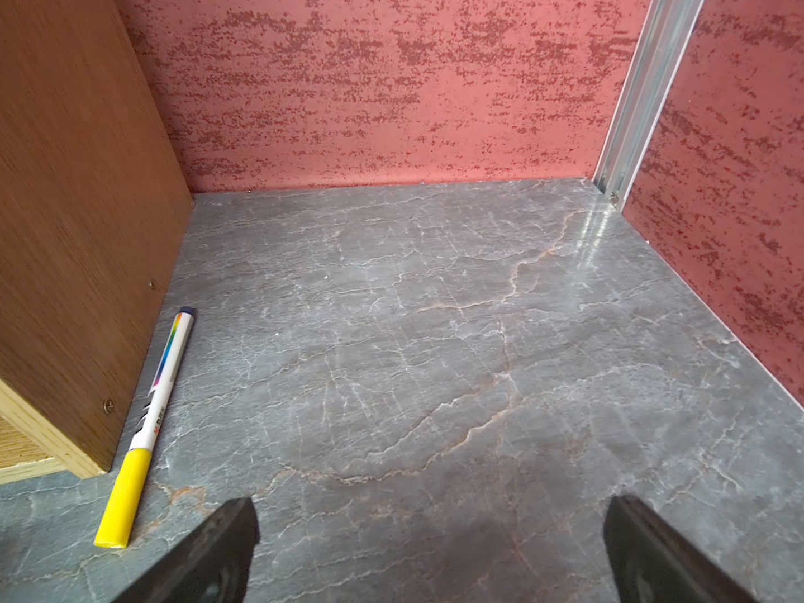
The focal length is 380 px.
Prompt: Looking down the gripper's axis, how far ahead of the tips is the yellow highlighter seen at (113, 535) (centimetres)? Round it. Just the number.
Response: 4

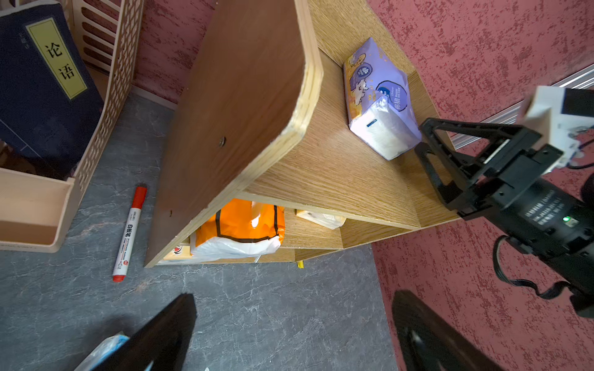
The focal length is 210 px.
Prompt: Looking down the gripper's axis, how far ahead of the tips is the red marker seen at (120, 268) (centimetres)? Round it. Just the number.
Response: 16

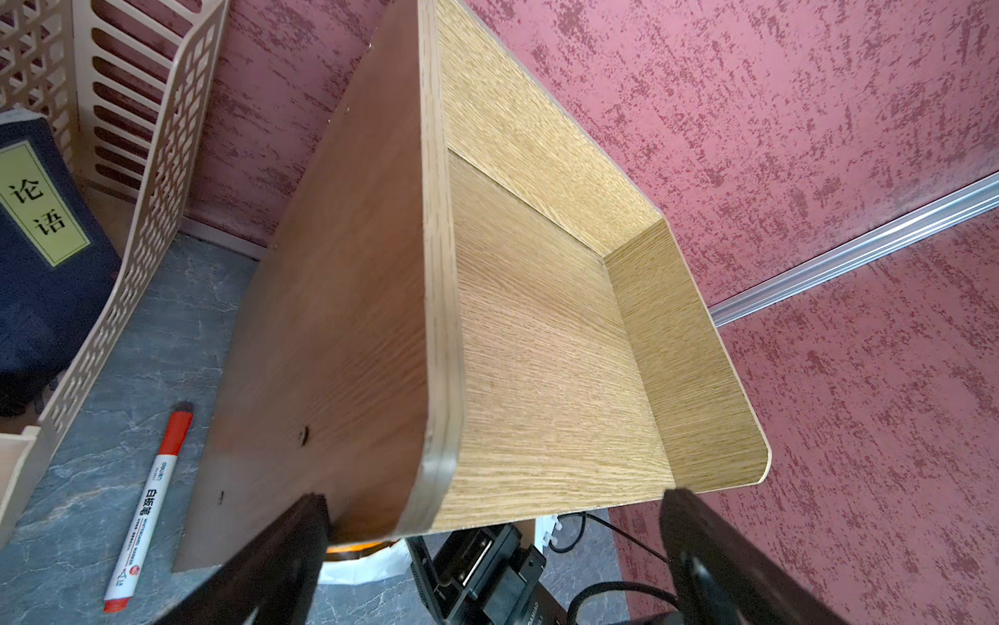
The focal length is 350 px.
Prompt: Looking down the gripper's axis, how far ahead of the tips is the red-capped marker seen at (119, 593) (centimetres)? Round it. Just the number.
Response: 9

